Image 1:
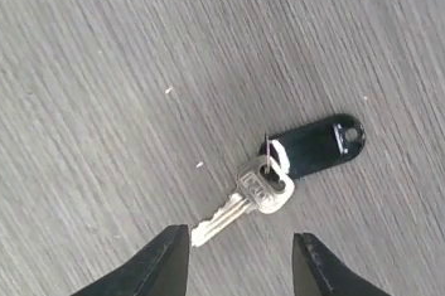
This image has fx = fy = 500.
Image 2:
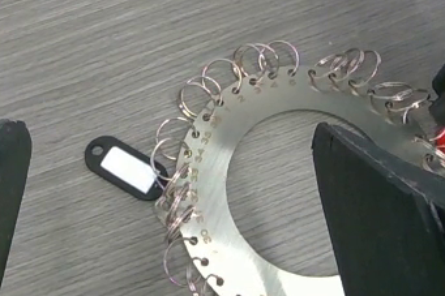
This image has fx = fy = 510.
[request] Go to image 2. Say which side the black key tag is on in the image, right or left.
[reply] Left.
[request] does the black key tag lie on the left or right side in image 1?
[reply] Right.
